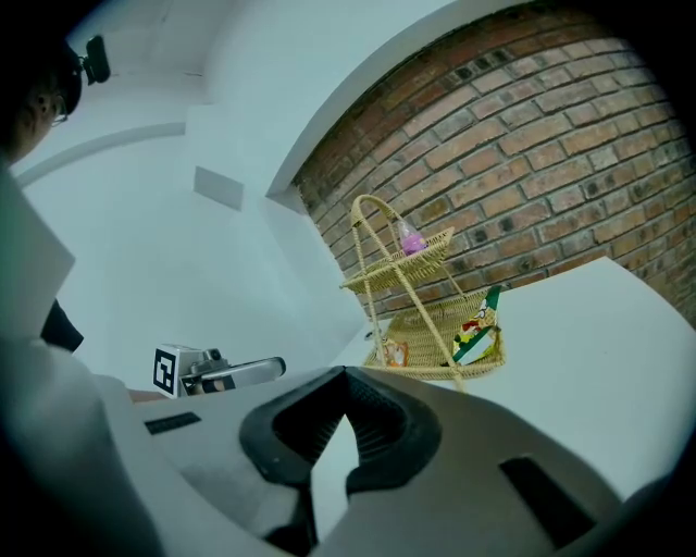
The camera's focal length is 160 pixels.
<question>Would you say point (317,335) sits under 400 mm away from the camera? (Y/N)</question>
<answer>N</answer>
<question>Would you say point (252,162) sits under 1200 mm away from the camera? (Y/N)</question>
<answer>Y</answer>
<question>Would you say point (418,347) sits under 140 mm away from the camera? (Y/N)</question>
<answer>N</answer>
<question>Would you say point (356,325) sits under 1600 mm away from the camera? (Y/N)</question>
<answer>Y</answer>
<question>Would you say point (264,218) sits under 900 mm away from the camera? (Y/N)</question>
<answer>Y</answer>
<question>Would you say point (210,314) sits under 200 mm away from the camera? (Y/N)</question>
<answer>N</answer>
